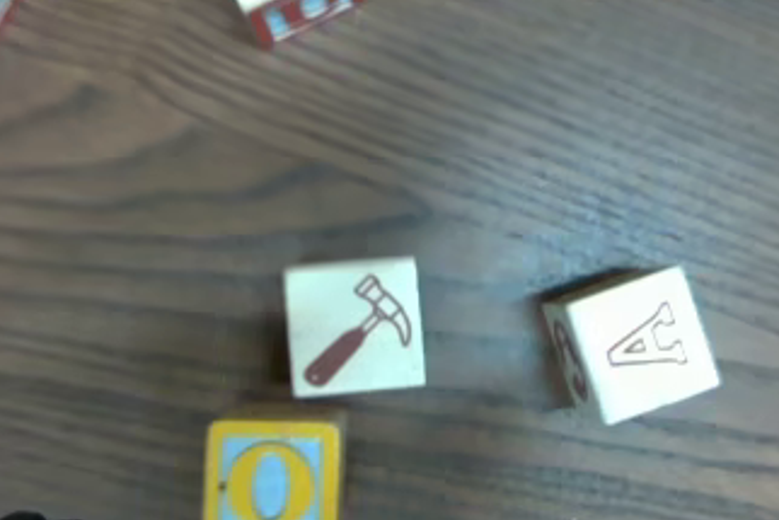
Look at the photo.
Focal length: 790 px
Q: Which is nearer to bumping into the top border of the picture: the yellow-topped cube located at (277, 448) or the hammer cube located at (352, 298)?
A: The hammer cube
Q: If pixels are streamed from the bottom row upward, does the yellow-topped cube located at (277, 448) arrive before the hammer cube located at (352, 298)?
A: Yes
